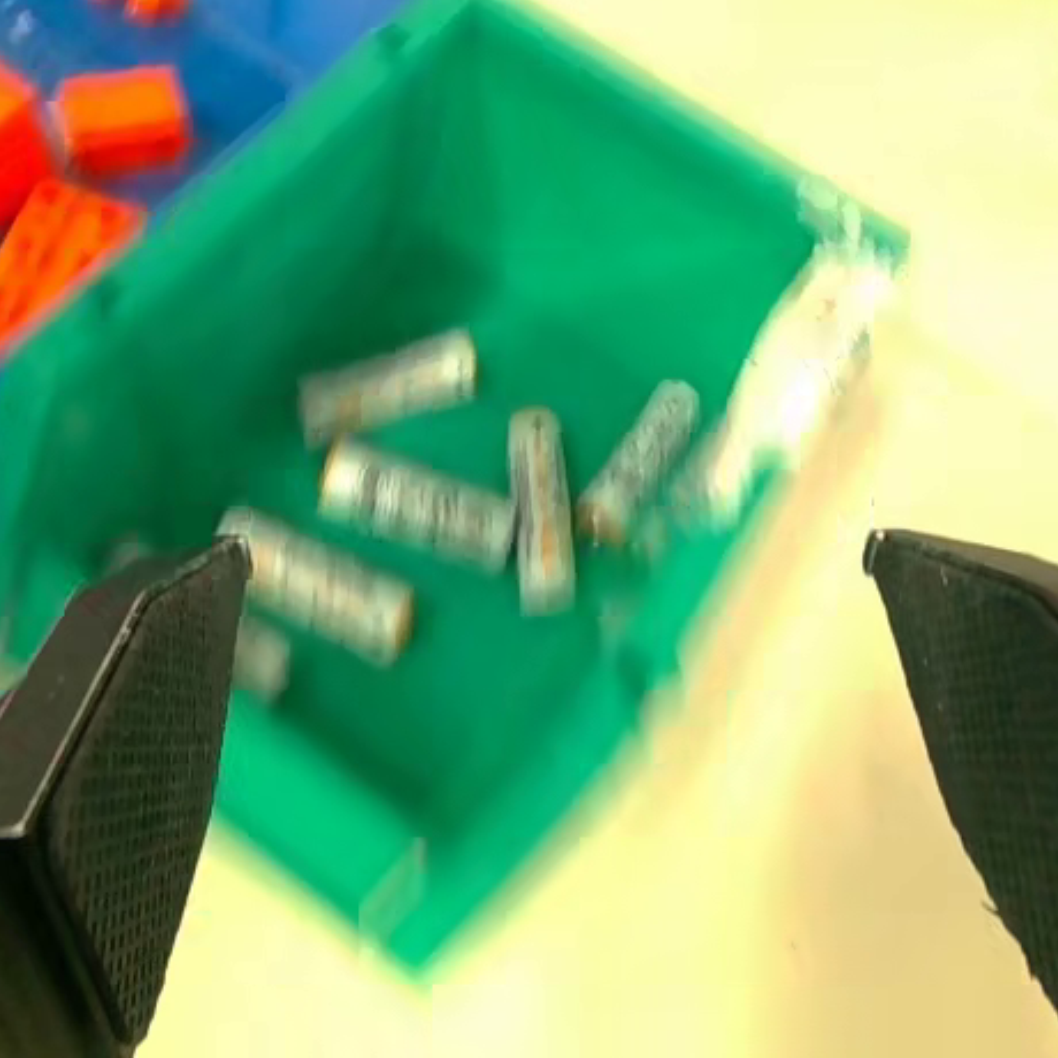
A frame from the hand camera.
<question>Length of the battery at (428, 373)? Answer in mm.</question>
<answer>48 mm</answer>
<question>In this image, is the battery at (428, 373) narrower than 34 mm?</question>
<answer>yep</answer>
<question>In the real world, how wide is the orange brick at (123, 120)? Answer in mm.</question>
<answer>35 mm</answer>
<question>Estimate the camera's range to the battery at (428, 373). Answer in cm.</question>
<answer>24.1 cm</answer>
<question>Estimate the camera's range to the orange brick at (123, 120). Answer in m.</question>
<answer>0.244 m</answer>
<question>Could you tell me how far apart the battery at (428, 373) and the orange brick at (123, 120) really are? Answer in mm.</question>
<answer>108 mm</answer>
